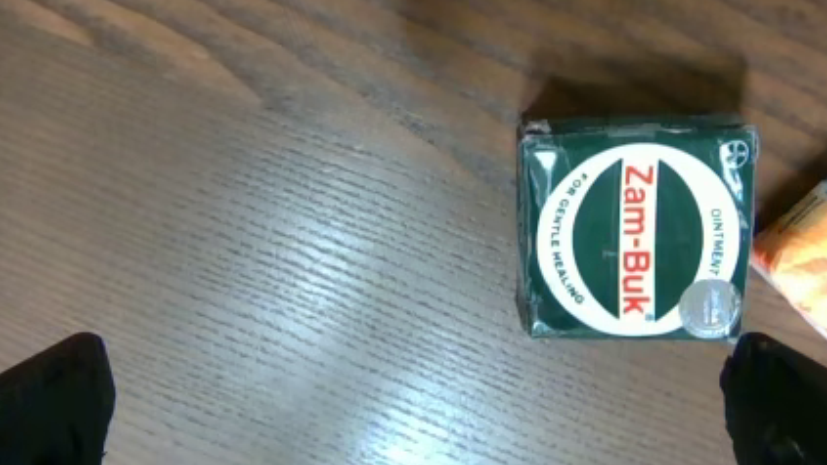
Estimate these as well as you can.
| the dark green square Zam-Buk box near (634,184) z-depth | 0.172 m |
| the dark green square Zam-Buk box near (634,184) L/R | right |
